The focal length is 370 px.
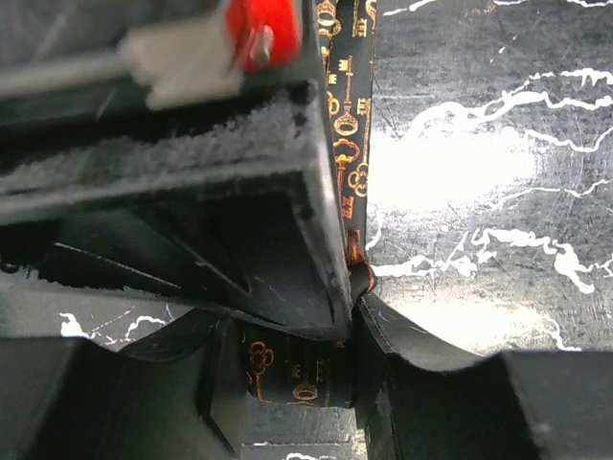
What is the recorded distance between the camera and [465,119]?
0.477 ft

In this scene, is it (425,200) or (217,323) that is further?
(425,200)

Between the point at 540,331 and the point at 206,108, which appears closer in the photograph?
the point at 206,108

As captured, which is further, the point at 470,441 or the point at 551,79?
the point at 551,79

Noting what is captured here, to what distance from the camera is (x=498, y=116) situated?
14.5 cm

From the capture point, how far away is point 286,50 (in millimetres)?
41

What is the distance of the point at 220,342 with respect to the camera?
0.078m

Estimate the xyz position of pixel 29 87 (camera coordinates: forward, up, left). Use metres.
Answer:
(0.042, 0.016, 0.031)

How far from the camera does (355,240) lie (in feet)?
0.476

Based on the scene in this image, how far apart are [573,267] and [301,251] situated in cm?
14.2

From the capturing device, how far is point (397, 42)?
14.3cm

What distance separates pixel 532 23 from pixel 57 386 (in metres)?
0.179

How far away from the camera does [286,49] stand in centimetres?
4.1

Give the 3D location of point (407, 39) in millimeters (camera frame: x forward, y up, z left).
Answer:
(143, 75, -38)

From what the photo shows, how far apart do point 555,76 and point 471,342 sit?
0.110 m

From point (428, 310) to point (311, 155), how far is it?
5.02 inches

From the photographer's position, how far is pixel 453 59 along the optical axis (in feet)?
0.470

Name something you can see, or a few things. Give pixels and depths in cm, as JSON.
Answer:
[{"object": "cloth", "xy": [350, 115], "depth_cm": 14.3}]
